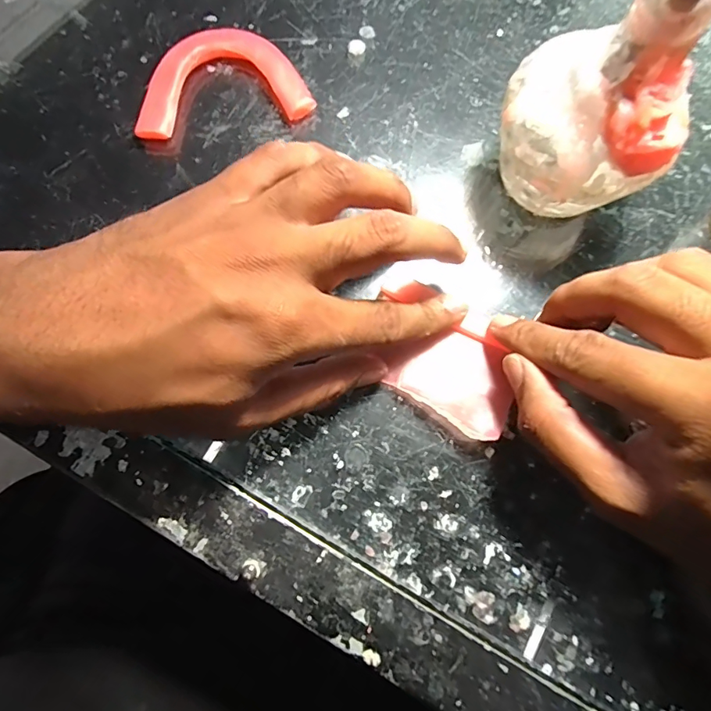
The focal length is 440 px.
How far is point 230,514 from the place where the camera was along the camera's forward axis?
0.194 metres

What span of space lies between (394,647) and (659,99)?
9.10 inches

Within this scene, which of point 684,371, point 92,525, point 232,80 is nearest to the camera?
point 684,371

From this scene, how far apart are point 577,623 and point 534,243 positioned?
0.589 feet

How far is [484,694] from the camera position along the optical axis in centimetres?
18.1

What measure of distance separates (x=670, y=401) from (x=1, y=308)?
0.661ft

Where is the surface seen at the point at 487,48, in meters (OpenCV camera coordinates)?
(0.074, -0.173, 0.250)

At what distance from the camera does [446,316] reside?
7.85 inches

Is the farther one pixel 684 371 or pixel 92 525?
pixel 92 525

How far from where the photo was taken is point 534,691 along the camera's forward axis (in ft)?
0.596

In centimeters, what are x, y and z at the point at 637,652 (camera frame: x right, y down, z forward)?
(11.8, 12.5, 18.5)

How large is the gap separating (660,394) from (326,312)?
108mm

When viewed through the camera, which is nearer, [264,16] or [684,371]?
[684,371]

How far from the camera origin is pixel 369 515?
0.632ft

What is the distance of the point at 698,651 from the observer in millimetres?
185

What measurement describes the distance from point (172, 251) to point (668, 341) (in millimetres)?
164

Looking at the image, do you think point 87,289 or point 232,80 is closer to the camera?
point 87,289

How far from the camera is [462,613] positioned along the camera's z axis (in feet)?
0.616

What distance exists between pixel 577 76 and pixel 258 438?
7.69 inches

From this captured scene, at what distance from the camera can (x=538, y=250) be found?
9.31 inches

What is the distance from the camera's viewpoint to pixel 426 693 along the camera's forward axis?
0.181 metres

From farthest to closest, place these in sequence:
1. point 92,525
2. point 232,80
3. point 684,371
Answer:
point 92,525 > point 232,80 > point 684,371

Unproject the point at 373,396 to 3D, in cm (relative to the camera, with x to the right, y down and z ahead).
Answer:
(0.9, 1.9, 20.5)
